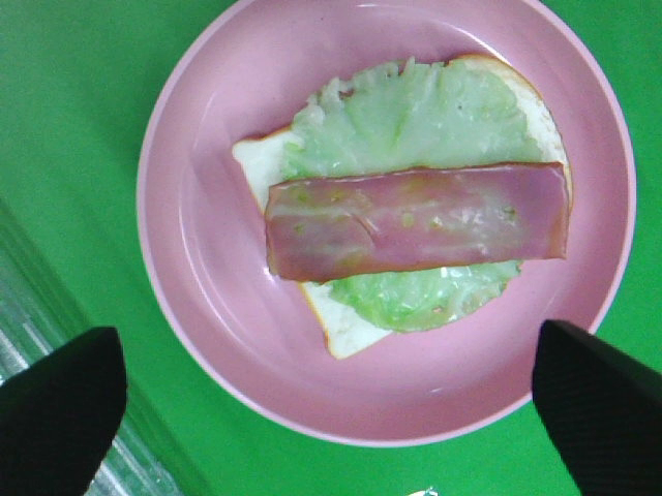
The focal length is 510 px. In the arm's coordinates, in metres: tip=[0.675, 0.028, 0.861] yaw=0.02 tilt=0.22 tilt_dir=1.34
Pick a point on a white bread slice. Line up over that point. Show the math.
White bread slice: at (350, 335)
Going straight down, the gripper lands at: (312, 267)
Gap right in the picture ≈ 0.017 m
Gap up in the picture ≈ -0.033 m
Picture right, in the arm's axes = (cos(yaw), sin(yaw)) = (cos(0.02), sin(0.02)) = (1.000, 0.020)
Picture up, in the arm's axes = (-sin(yaw), cos(yaw)) = (-0.020, 1.000)
Move = gap right * picture right + gap up * picture up = 0.017 * (1.000, 0.020) + (-0.033) * (-0.020, 1.000) = (0.018, -0.033) m
New position = tip + move = (0.675, 0.028) + (0.018, -0.033) = (0.693, -0.005) m
Distance to move = sqrt(0.018^2 + (-0.033)^2) = 0.038 m
Lined up already (within 0.02 m)? 0.038 >= 0.02, so no
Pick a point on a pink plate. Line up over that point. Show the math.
Pink plate: at (438, 384)
Going straight down, the gripper lands at: (312, 267)
Gap right in the picture ≈ 0.061 m
Gap up in the picture ≈ -0.061 m
Picture right, in the arm's axes = (cos(yaw), sin(yaw)) = (cos(0.02), sin(0.02)) = (1.000, 0.020)
Picture up, in the arm's axes = (-sin(yaw), cos(yaw)) = (-0.020, 1.000)
Move = gap right * picture right + gap up * picture up = 0.061 * (1.000, 0.020) + (-0.061) * (-0.020, 1.000) = (0.062, -0.060) m
New position = tip + move = (0.675, 0.028) + (0.062, -0.060) = (0.737, -0.032) m
Distance to move = sqrt(0.062^2 + (-0.060)^2) = 0.086 m
Lined up already (within 0.02 m)? 0.086 >= 0.02, so no
